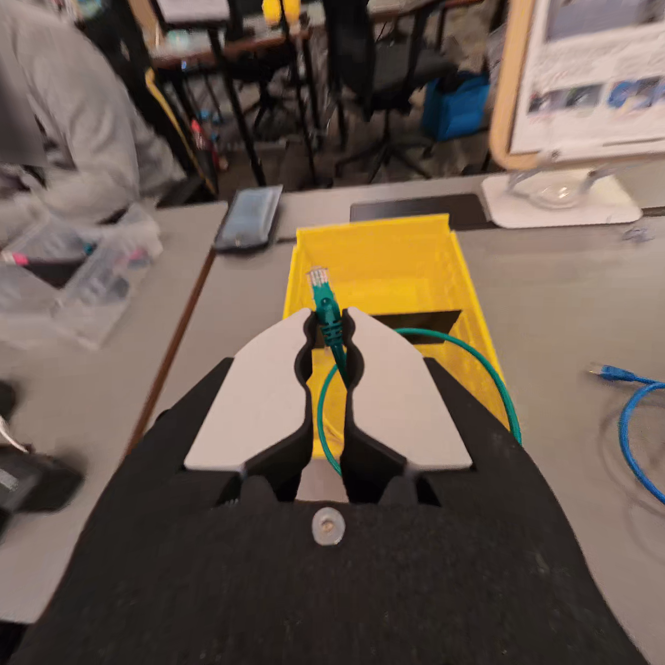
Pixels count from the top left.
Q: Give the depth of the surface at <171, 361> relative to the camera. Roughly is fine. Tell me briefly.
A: From the lens, the surface at <171, 361> is about 45 cm away.
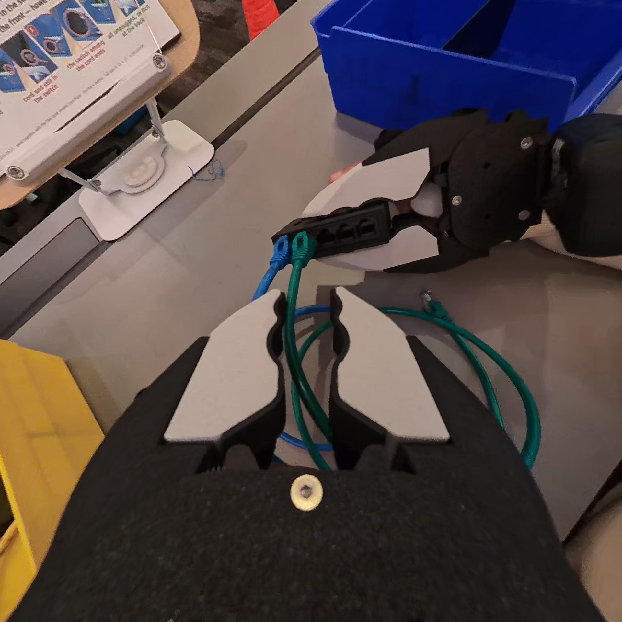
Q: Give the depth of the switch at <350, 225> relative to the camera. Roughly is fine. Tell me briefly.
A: From the lens, the switch at <350, 225> is about 18 cm away.
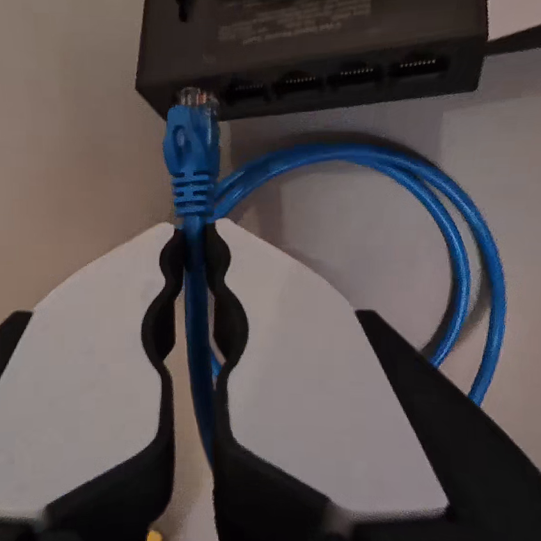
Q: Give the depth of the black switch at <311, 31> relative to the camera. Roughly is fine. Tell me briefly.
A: From the lens, the black switch at <311, 31> is about 12 cm away.
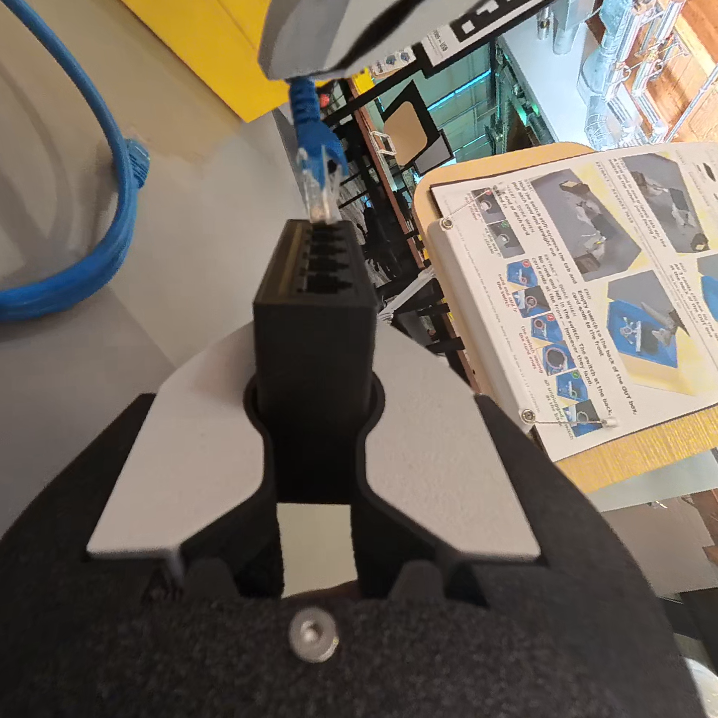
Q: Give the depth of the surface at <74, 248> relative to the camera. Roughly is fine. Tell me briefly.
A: From the lens, the surface at <74, 248> is about 14 cm away.
